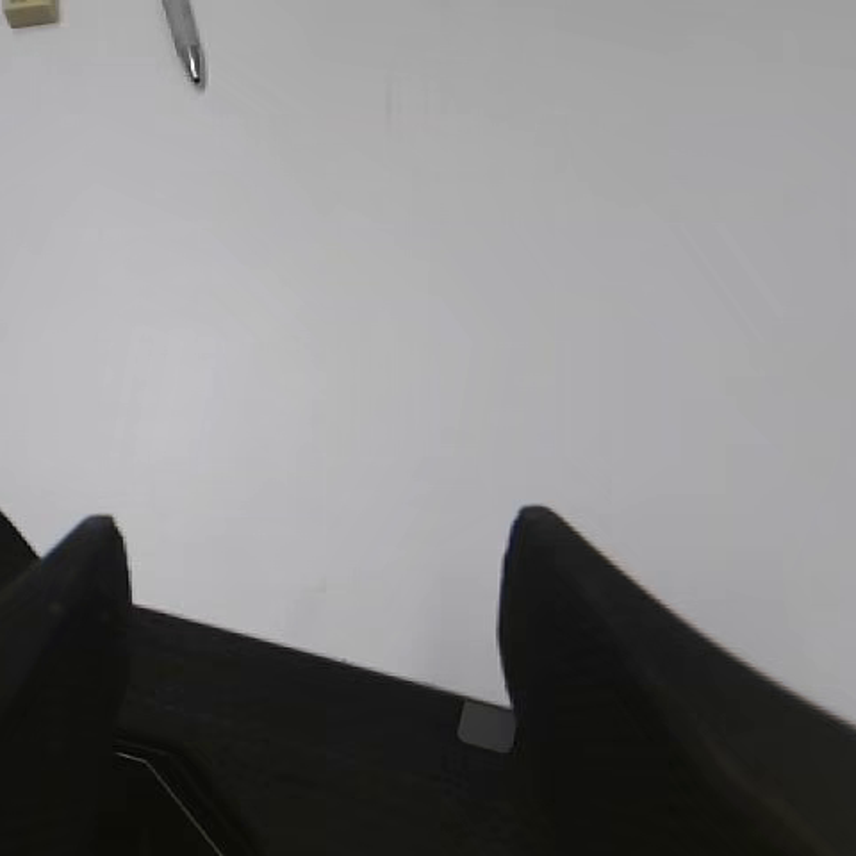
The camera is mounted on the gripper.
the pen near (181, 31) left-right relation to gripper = Left
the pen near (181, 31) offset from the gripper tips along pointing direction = 32.2 cm
